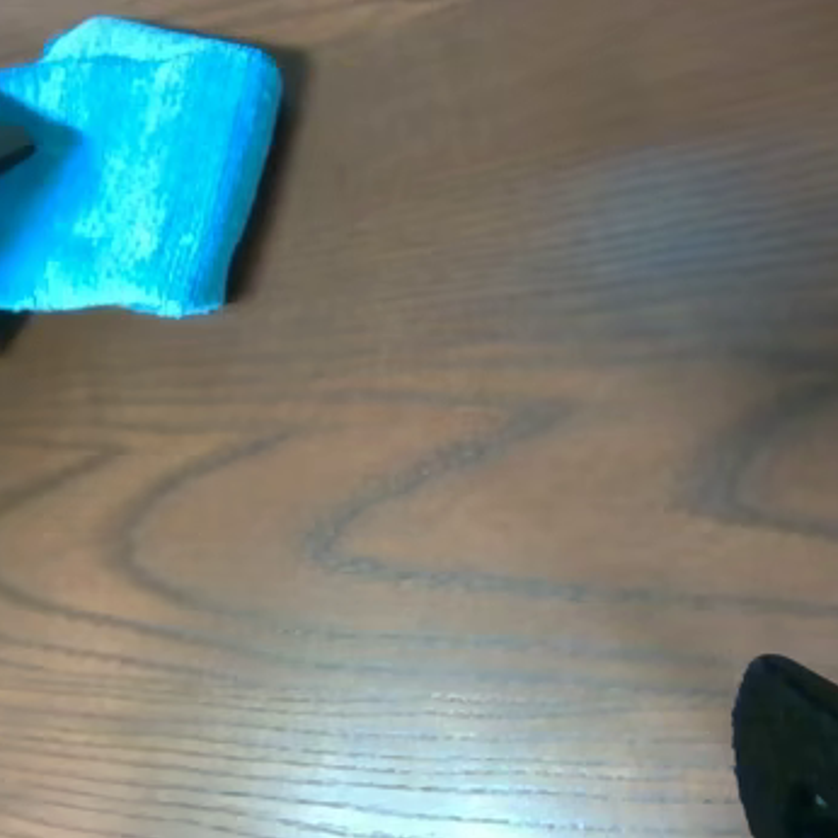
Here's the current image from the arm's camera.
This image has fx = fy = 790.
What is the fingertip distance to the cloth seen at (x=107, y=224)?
The gap between the jaw tips and the cloth seen at (x=107, y=224) is about 0.282m.
